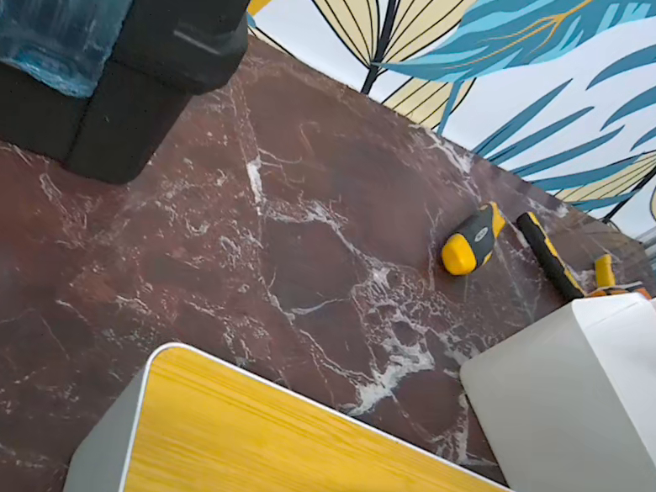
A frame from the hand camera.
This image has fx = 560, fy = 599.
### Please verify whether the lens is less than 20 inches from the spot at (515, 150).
no

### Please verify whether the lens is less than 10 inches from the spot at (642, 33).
no

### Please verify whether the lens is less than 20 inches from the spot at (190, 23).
yes

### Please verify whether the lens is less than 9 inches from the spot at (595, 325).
no

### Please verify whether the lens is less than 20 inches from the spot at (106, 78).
yes

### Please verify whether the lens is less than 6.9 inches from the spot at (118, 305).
no

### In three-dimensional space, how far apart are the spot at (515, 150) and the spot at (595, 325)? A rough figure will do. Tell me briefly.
Around 15 inches.

